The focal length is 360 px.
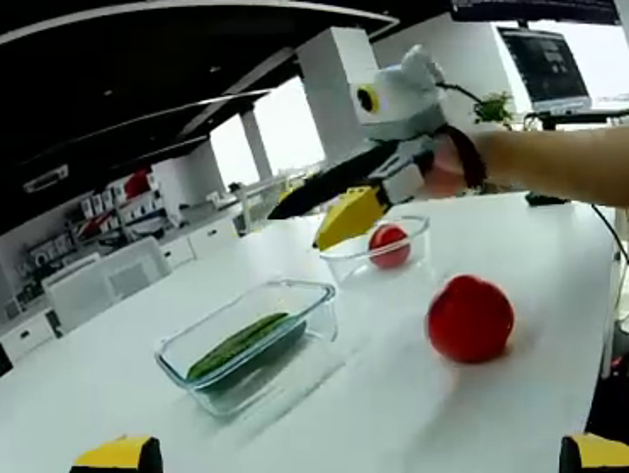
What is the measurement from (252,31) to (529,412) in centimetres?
447.0

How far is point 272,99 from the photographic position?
549.3 cm

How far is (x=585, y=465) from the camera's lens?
0.201 feet

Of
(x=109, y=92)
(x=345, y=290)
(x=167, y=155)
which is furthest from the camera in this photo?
(x=167, y=155)

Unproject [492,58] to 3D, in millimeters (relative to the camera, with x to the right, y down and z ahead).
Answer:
(2154, -2317, 3757)

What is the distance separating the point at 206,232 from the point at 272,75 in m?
3.69

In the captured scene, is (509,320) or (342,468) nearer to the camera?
(342,468)

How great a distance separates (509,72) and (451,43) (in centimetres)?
88.8

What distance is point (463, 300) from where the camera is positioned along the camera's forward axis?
0.26 metres

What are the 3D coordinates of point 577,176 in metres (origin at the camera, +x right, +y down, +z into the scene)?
(0.262, -0.068, 0.290)

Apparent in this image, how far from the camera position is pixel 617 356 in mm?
906

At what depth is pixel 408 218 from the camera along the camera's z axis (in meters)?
0.55

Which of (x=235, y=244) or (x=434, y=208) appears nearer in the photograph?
(x=434, y=208)

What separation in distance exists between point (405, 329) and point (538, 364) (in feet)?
0.50

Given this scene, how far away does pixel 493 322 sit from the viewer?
0.814 ft

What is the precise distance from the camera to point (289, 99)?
5.33 m

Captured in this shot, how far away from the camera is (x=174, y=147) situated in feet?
19.36

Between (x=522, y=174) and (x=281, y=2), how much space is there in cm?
365.6

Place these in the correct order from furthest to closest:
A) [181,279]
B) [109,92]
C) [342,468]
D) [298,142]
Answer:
[298,142] > [109,92] > [181,279] > [342,468]

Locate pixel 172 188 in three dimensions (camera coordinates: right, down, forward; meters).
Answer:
(-2.577, -0.899, 6.128)

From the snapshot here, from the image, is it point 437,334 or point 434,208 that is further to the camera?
point 434,208

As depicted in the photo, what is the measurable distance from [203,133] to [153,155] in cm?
102.3

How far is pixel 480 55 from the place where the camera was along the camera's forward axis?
385.6cm
